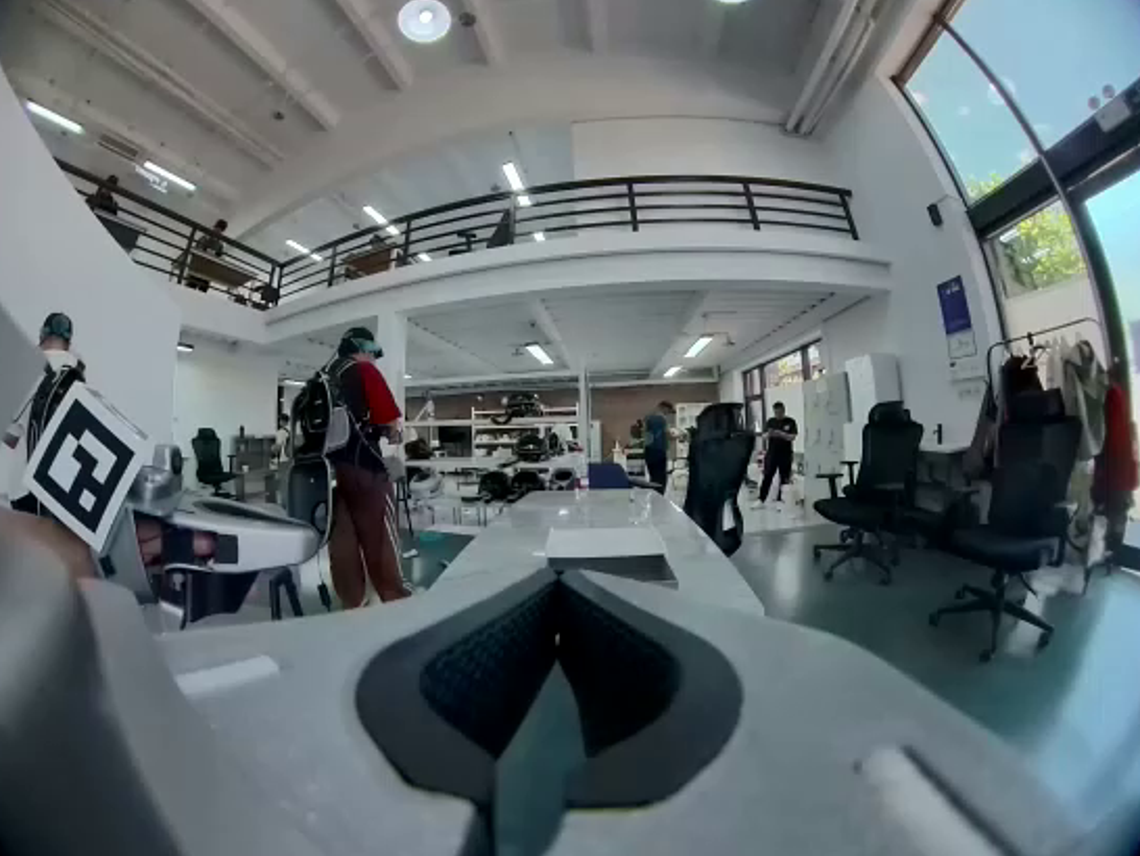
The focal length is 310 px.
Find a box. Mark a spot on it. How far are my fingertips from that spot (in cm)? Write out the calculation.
Where the fingertips would meet: at (544, 567), depth ≈ 10.7 cm
Box: at (604, 556), depth ≈ 58.0 cm
Ahead = object depth - fingertip depth = 58.0 - 10.7 = 47.3 cm
Right of the fingertips ≈ 8.5 cm
Down from the fingertips ≈ 21.4 cm
Total distance = √(ahead² + right² + down²) = √(47.3² + 8.5² + 21.4²) = 52.6 cm
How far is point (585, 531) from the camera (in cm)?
72.2
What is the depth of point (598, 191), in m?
2.923
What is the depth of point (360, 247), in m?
3.393
